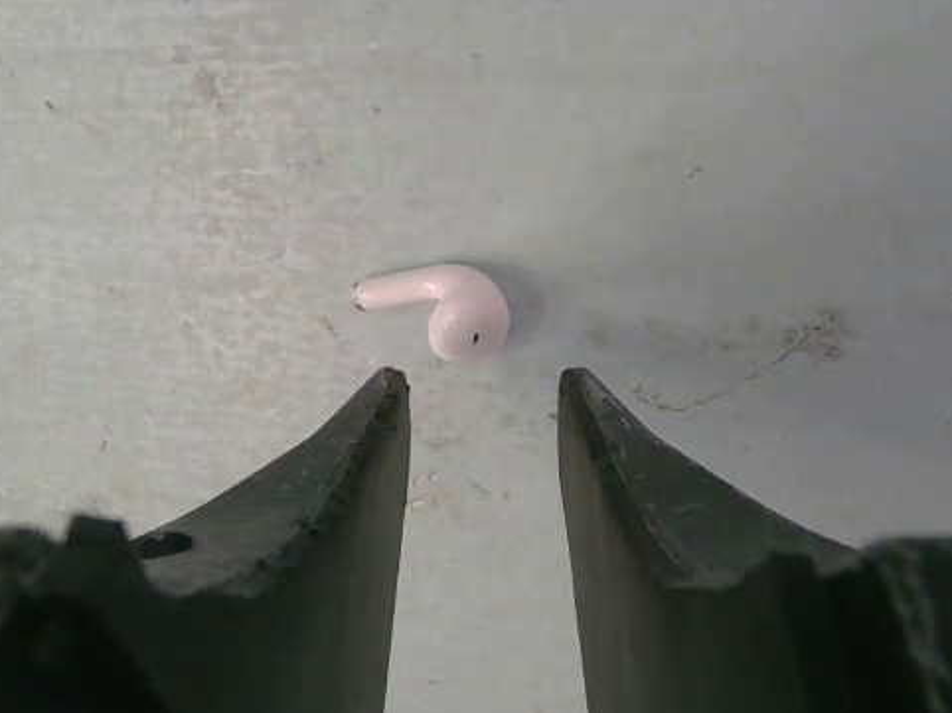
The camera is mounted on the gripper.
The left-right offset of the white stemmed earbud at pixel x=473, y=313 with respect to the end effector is 0.1 cm to the left.
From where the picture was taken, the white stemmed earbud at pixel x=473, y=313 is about 16.1 cm away.
